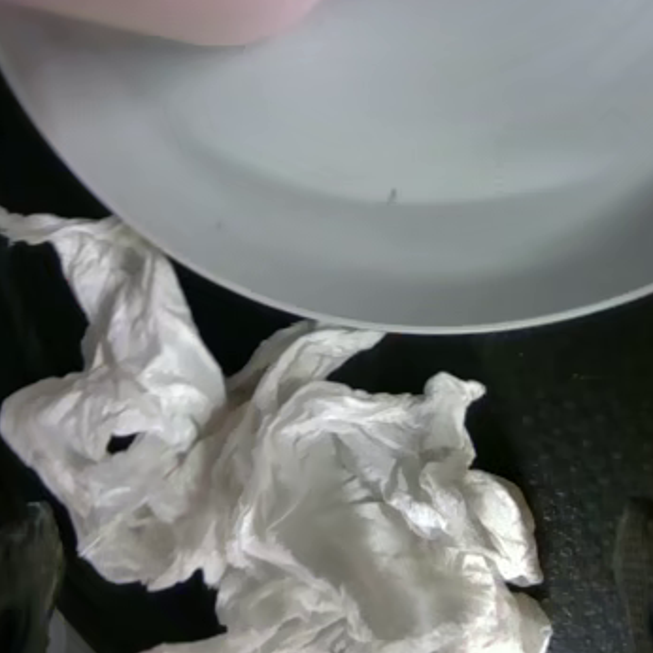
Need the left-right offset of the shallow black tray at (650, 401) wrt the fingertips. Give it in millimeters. 65 millimeters right
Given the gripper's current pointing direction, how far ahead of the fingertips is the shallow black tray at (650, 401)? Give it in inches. 1.5 inches
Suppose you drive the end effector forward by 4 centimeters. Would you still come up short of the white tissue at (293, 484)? no
